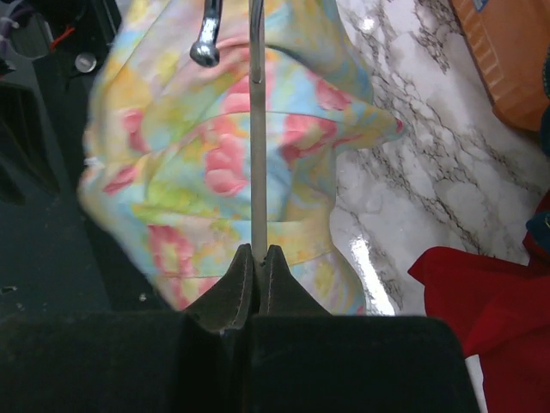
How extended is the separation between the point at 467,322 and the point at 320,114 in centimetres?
19.9

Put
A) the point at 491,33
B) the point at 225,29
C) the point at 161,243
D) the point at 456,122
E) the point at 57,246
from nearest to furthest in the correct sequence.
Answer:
the point at 225,29 → the point at 161,243 → the point at 491,33 → the point at 456,122 → the point at 57,246

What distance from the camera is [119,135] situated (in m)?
0.222

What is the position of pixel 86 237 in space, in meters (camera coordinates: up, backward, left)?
(-0.041, -0.462, 0.263)

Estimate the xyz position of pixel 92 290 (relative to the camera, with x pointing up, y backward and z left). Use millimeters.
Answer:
(-112, -456, 252)

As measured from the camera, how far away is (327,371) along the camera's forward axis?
0.030 meters

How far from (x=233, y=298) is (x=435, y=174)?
0.408 m

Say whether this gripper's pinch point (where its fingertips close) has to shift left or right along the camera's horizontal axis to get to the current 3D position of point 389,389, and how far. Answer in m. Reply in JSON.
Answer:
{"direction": "right", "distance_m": 0.016}

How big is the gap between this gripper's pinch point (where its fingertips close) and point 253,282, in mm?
48

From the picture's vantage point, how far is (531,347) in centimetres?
20.2

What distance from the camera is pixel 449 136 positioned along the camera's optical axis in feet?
1.411

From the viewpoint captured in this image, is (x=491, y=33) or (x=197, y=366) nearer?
(x=197, y=366)

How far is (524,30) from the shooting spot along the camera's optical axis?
1.042 ft

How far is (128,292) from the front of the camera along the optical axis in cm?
45.1

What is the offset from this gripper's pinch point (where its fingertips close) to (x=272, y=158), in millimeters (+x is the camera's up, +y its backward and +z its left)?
(47, -36, -4)

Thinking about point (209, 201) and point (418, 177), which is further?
point (418, 177)

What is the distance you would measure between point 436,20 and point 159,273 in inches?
18.36

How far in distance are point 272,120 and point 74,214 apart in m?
0.399

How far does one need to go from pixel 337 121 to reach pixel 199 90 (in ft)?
0.280

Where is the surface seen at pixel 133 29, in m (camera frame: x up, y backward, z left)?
(0.126, -0.235, 0.101)

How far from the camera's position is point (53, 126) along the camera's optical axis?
1.565 ft

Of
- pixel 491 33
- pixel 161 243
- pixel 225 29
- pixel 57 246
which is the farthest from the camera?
pixel 57 246

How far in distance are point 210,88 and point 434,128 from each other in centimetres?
33.8

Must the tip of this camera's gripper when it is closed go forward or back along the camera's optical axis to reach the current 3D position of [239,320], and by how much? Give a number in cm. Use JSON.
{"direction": "back", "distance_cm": 7.7}

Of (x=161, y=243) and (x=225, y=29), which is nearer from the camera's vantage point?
(x=225, y=29)

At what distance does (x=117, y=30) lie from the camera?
0.478 meters

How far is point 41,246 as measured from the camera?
0.466 metres
